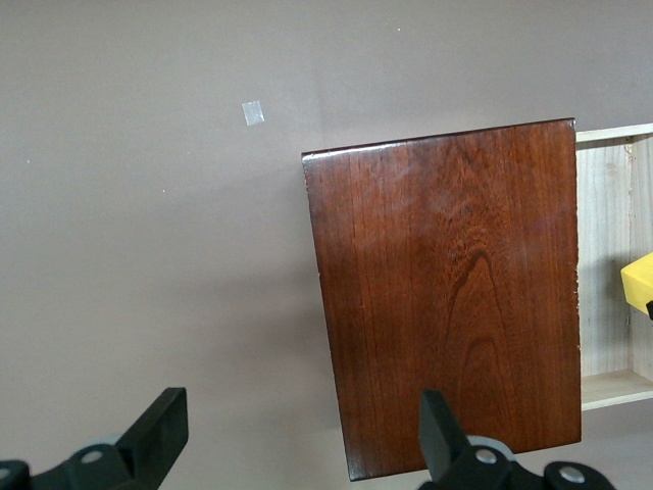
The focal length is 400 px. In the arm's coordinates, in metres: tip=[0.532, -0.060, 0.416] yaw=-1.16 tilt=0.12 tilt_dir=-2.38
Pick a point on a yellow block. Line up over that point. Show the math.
Yellow block: pixel (638, 273)
Spot straight below the gripper: (310, 234)
Offset right in the image ≈ 0.365 m
Offset up in the image ≈ -0.026 m
Image right, in the arm's axes = (cos(yaw), sin(yaw)) = (cos(-1.16), sin(-1.16)) = (0.399, -0.917)
Image up, in the arm's axes = (-sin(yaw), cos(yaw)) = (0.917, 0.399)
Move = offset right × image right + offset up × image up = 0.365 × (0.399, -0.917) + (-0.026) × (0.917, 0.399) = (0.122, -0.345) m
Target = tip + move = (0.532, -0.060) + (0.122, -0.345) = (0.654, -0.405) m
Distance to move = √(0.122² + (-0.345)²) = 0.366 m
Lined up already (within 0.02 m)? 0.366 ≥ 0.02, so no
